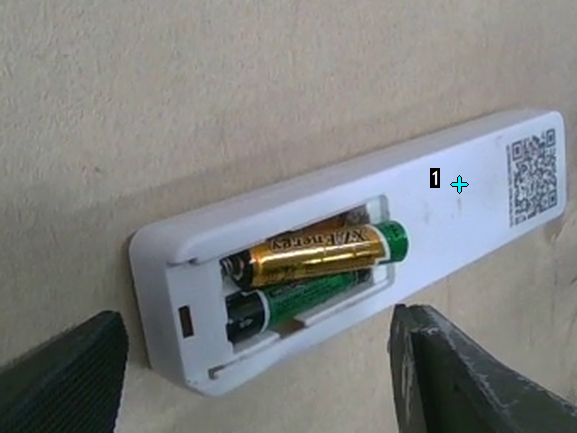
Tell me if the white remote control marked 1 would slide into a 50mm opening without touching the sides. Yes.
